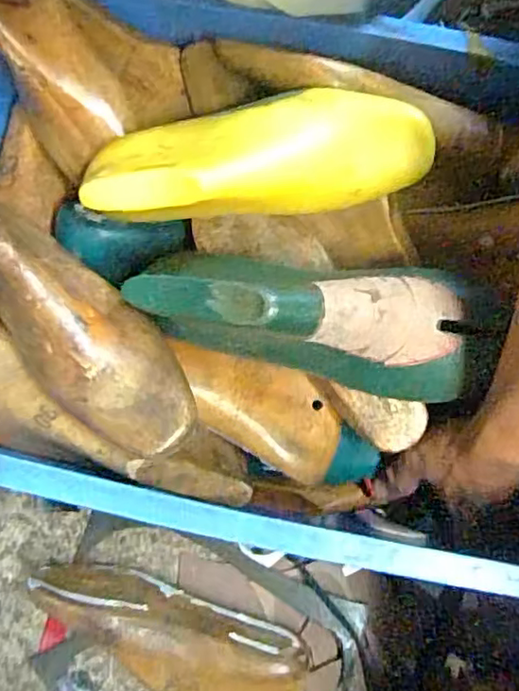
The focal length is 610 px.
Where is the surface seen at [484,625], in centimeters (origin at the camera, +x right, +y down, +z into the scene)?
(20.8, 25.8, 55.8)

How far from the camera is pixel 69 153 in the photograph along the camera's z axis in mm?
446

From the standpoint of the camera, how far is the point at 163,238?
441 mm

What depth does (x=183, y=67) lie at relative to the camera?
1.415ft

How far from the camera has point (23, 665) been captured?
0.58 metres

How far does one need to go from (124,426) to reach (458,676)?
412mm

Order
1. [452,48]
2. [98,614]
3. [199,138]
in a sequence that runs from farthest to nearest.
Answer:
[98,614] → [452,48] → [199,138]

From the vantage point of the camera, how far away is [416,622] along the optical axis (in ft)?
1.87

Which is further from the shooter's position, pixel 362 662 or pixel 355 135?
pixel 362 662

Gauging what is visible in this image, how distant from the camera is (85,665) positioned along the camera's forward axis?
0.58 m

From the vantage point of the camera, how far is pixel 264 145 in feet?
1.23

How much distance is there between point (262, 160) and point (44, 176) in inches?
7.51

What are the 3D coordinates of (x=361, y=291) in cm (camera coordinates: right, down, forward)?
(6.1, -3.3, 36.0)

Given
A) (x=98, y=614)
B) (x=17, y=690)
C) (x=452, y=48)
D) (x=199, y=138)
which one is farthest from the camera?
(x=17, y=690)

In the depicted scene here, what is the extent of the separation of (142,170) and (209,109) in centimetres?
9.4

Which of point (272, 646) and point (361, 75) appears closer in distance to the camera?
point (361, 75)

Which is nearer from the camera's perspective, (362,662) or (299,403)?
(299,403)

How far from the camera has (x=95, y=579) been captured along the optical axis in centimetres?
55.6

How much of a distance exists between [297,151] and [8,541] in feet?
1.57

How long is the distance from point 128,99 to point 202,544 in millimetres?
415

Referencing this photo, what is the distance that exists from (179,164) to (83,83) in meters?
0.11

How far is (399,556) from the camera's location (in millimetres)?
353

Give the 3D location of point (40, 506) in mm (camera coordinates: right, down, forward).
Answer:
(-221, 161, 621)
